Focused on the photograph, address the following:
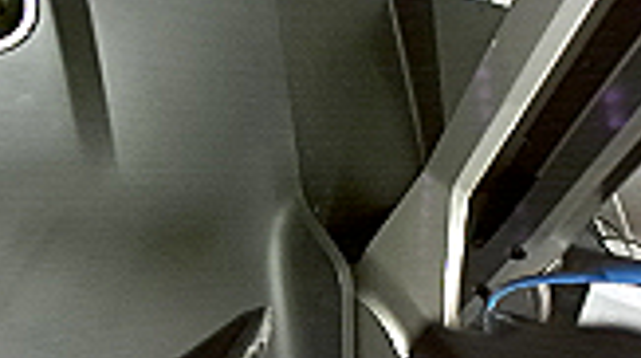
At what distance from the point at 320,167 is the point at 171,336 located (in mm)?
175

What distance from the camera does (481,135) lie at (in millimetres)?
192

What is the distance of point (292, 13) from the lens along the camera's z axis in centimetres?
31.3

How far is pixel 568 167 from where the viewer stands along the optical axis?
170mm

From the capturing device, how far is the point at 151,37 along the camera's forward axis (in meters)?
0.206

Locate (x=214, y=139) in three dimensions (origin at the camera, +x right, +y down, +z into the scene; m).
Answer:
(-0.069, -0.026, 0.229)

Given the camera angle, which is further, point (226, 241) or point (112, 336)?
point (226, 241)

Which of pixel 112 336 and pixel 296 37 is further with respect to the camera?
pixel 296 37

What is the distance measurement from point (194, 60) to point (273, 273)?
0.499 feet

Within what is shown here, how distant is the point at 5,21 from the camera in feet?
0.524

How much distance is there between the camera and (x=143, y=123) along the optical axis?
0.668 feet

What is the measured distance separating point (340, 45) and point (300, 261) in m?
0.212

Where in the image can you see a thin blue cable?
[560, 281]

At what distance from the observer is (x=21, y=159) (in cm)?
17.0

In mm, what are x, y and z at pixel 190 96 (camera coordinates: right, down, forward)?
(-81, -52, 220)

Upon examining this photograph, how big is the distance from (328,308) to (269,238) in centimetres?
6.5

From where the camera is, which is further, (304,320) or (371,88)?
(371,88)

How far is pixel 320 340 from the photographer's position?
25.3cm
